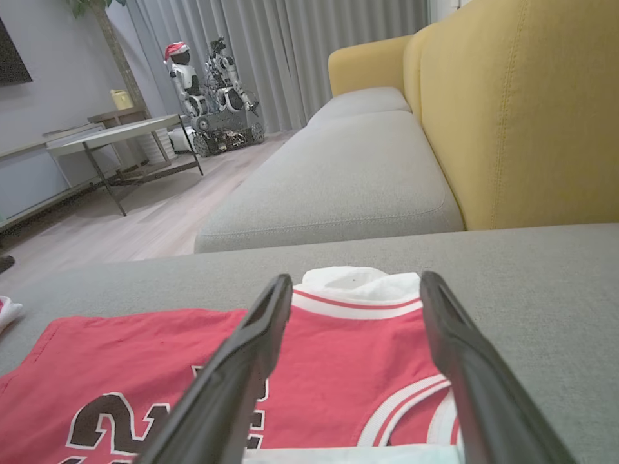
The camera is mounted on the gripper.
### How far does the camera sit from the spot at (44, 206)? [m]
Roughly 2.25 meters

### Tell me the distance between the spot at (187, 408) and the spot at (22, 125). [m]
Roughly 3.29 meters

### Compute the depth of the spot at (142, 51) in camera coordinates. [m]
Roughly 3.80 meters

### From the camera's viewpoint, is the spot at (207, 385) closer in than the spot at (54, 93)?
Yes

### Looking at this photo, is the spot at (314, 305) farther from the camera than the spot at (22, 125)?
No

